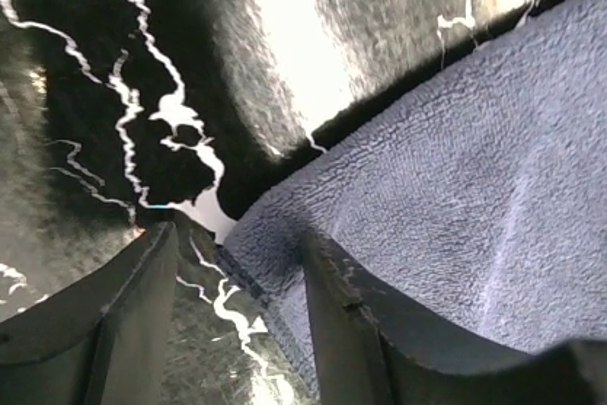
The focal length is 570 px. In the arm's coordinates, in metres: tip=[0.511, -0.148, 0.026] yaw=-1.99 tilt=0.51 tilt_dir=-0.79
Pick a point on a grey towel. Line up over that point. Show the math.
Grey towel: pixel (527, 193)
Going straight down, the gripper lands at: (235, 230)
Error right in the image ~ 0.086 m
Error up in the image ~ 0.006 m
Image right, in the arm's axes = (cos(yaw), sin(yaw)) = (cos(-1.99), sin(-1.99)) = (-0.407, -0.913)
Image up, in the arm's axes = (-sin(yaw), cos(yaw)) = (0.913, -0.407)
Move = error right * image right + error up * image up = 0.086 * (-0.407, -0.913) + 0.006 * (0.913, -0.407) = (-0.030, -0.081) m
Goal = tip + move = (0.511, -0.148) + (-0.030, -0.081) = (0.481, -0.229) m
Length of the move = sqrt((-0.030)**2 + (-0.081)**2) = 0.086 m
Lined up to begin with (within 0.02 m)? 0.086 >= 0.02, so no
